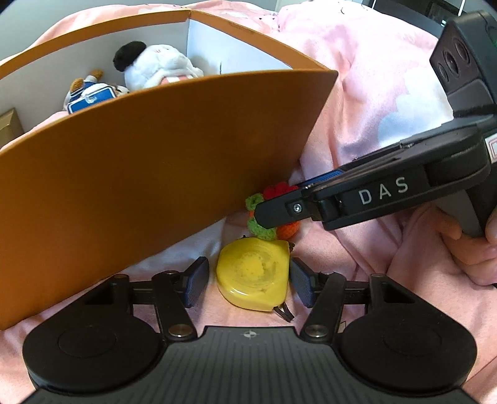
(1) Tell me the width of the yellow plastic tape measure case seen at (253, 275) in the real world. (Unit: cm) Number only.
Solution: 4.7
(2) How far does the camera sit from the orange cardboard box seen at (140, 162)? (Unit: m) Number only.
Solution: 0.089
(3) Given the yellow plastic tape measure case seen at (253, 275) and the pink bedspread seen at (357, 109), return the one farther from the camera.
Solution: pink bedspread
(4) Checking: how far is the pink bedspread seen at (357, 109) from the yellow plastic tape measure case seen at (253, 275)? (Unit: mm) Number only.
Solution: 166
